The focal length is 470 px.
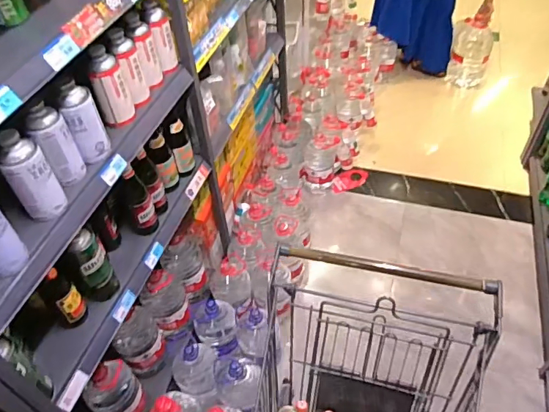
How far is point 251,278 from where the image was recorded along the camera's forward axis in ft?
5.827

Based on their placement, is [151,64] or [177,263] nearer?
[151,64]

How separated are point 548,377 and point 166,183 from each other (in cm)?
147.9

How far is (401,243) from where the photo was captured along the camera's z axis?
2.182 m

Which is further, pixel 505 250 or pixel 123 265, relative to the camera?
pixel 505 250

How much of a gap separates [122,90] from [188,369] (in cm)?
92.6

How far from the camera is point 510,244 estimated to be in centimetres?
216.7

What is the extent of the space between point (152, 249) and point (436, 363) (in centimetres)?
78.4

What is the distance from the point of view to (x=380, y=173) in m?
2.492

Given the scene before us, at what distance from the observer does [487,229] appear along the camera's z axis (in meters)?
2.198

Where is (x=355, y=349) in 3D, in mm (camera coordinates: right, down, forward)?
(184, 327, 1063)

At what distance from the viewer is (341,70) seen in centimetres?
258.8

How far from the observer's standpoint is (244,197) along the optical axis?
6.660 feet

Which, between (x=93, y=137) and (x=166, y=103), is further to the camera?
(x=166, y=103)

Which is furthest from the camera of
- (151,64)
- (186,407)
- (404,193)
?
(404,193)

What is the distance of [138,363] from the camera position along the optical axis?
1.516 meters

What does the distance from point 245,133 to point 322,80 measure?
2.366 ft

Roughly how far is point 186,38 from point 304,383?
3.081ft

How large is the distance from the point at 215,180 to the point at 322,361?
0.778 metres

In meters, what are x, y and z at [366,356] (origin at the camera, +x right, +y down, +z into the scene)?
(0.209, 0.344, 1.064)

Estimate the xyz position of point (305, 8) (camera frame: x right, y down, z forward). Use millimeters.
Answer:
(174, -1118, 2641)

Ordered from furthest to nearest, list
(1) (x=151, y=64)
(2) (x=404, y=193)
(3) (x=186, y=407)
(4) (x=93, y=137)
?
(2) (x=404, y=193), (3) (x=186, y=407), (1) (x=151, y=64), (4) (x=93, y=137)

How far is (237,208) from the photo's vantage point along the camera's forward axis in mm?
2051
